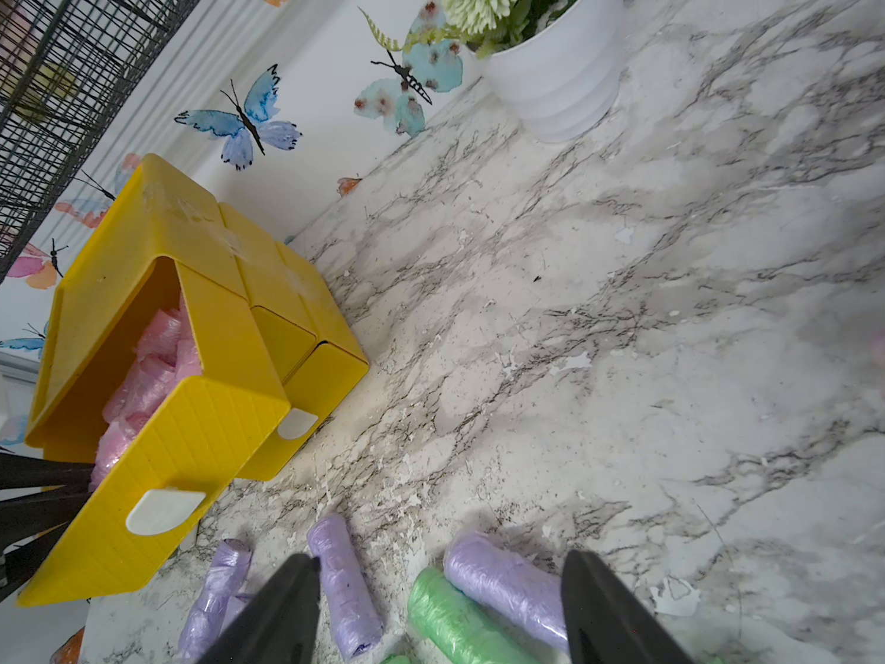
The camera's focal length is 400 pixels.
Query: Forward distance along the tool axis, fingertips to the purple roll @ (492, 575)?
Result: Approximately 11.6 cm.
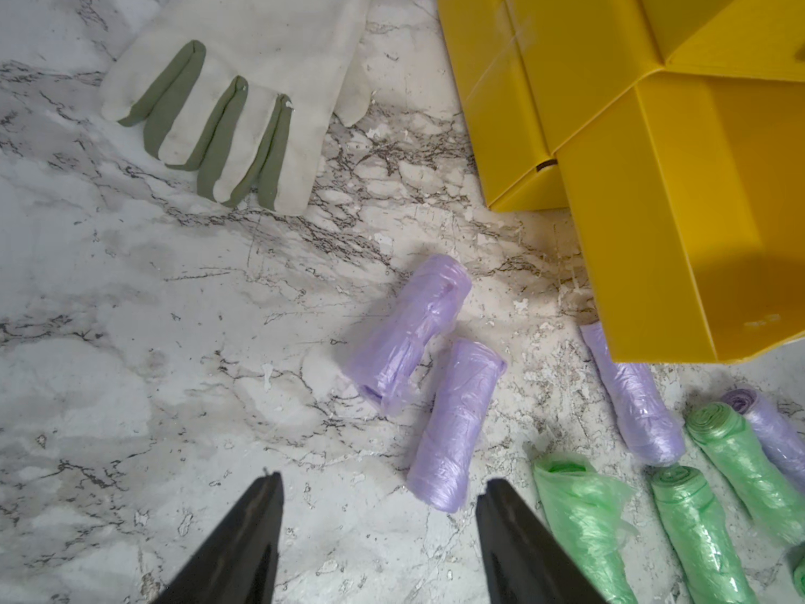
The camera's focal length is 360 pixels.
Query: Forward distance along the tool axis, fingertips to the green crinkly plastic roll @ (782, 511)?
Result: Approximately 11.3 cm.
